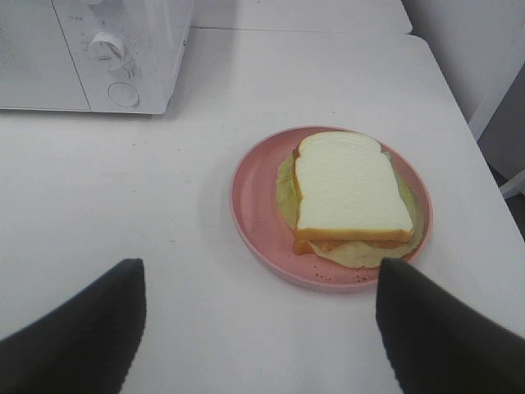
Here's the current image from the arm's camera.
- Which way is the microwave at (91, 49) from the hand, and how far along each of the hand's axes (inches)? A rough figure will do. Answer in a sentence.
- The hand-frame displacement from the fingertips to the microwave at (91, 49) is 7 in to the left, 2 in up and 14 in forward.
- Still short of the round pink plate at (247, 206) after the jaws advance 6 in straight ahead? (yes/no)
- Yes
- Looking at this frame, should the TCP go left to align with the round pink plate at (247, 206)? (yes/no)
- Yes
